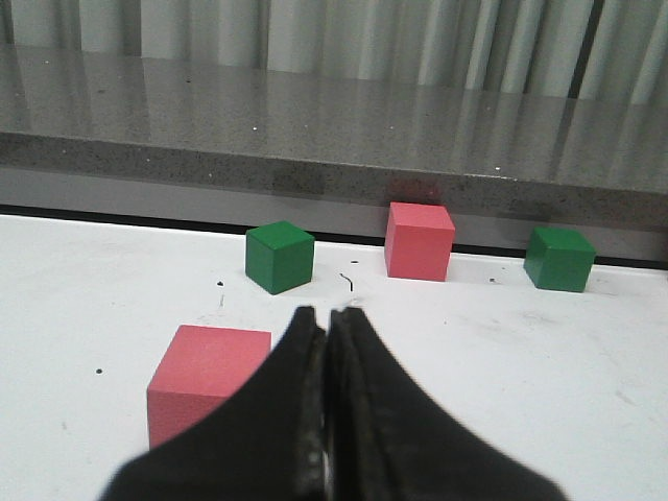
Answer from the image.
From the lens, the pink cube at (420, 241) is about 0.510 meters away.
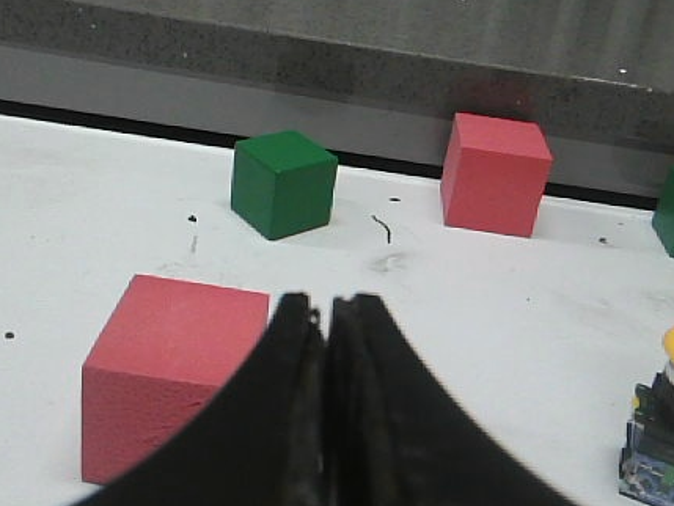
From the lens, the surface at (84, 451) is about 0.301 meters away.
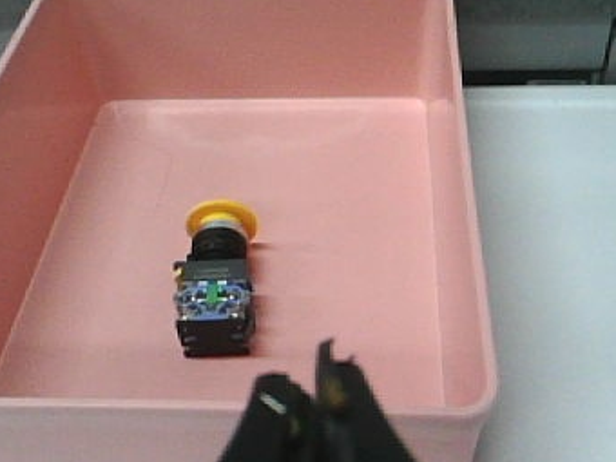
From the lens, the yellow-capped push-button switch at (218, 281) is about 0.436 meters away.
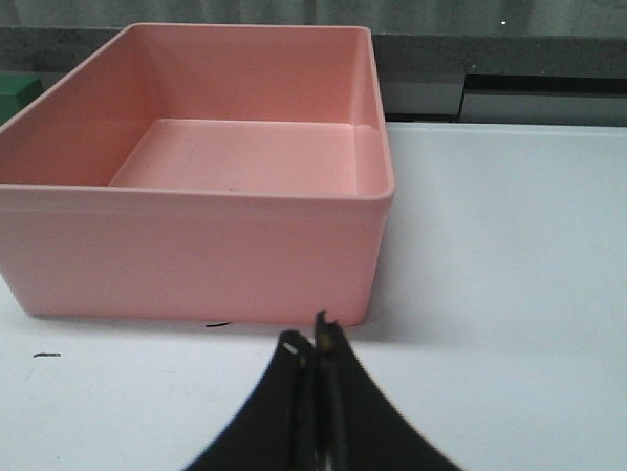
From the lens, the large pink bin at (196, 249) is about 0.283 meters away.
